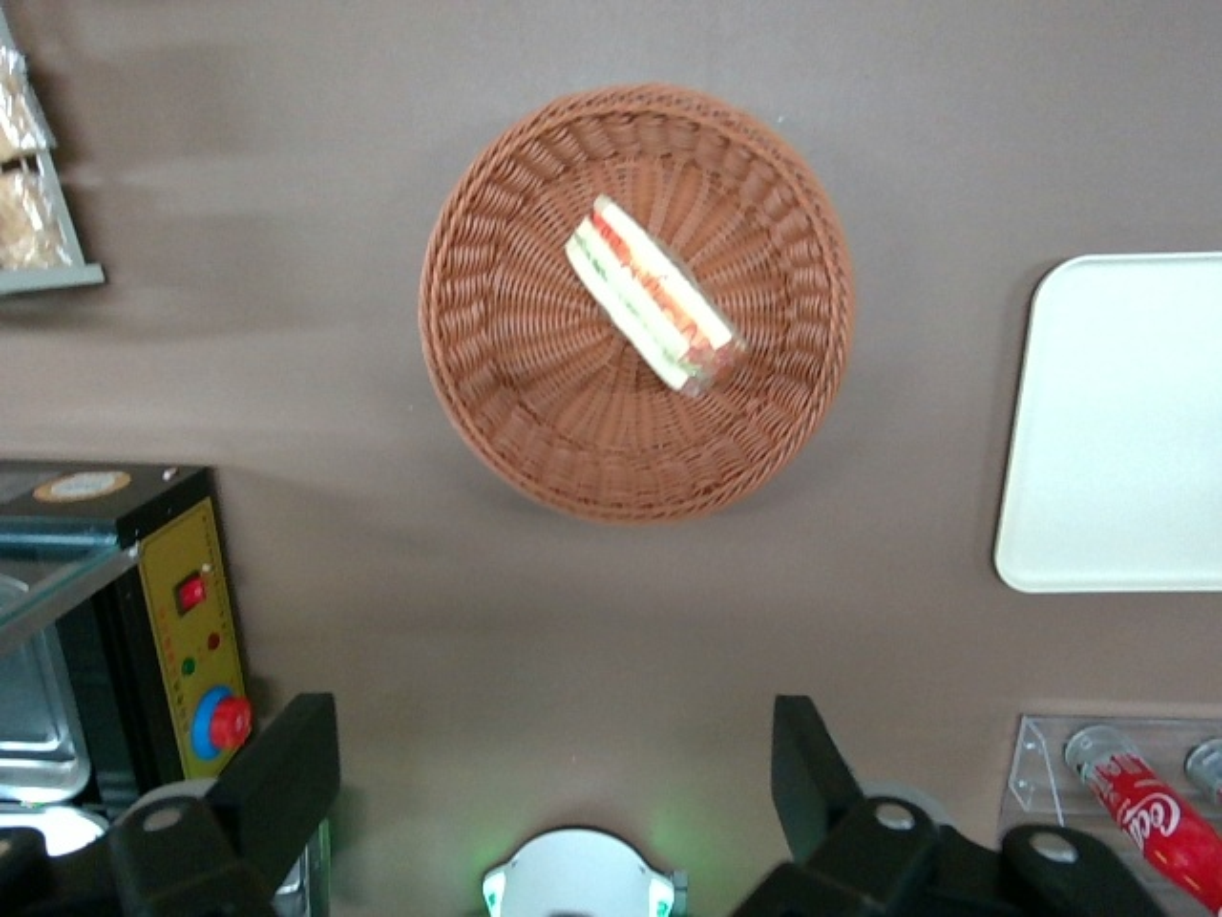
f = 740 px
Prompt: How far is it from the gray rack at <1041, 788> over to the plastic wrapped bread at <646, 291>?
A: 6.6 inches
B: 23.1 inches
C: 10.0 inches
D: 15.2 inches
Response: B: 23.1 inches

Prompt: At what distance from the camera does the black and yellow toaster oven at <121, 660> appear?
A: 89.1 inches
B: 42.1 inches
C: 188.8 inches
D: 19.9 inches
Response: D: 19.9 inches

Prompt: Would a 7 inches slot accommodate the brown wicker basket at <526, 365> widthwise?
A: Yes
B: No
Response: B: No

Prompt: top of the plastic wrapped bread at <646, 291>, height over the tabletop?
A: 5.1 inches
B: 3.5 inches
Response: A: 5.1 inches

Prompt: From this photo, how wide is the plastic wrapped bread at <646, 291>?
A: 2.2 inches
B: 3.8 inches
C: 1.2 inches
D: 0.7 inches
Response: A: 2.2 inches

